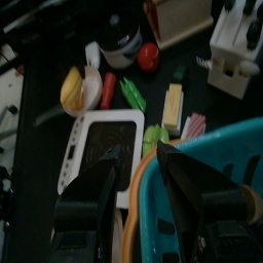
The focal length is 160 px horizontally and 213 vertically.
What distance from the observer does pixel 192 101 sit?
1.080 ft

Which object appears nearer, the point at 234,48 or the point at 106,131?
the point at 234,48

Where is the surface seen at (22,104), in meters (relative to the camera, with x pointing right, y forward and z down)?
(-0.330, 0.478, -0.059)

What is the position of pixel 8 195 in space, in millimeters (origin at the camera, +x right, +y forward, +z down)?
(-285, 368, 112)

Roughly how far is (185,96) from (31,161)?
376 mm

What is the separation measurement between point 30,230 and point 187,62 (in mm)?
432

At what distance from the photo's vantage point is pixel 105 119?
13.84 inches

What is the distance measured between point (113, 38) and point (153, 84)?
122 mm

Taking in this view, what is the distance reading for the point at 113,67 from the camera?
1.359 ft

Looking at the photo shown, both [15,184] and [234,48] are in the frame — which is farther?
[15,184]

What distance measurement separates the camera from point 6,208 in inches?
14.05

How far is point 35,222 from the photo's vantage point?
32.6 centimetres

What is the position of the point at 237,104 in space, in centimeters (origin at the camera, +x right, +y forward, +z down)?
(19.9, 30.2, -3.7)

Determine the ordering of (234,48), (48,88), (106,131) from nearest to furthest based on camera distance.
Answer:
(234,48)
(106,131)
(48,88)

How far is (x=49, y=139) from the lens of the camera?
0.40 meters

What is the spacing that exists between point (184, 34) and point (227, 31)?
146 mm

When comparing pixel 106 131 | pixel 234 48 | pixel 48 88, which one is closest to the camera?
pixel 234 48

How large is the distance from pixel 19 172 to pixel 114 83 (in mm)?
282

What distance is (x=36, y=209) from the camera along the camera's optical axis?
336mm

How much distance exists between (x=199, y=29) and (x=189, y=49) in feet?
0.16

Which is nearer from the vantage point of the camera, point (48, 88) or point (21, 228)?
point (21, 228)

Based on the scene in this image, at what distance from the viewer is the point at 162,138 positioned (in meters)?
0.29

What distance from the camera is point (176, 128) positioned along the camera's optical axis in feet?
0.98
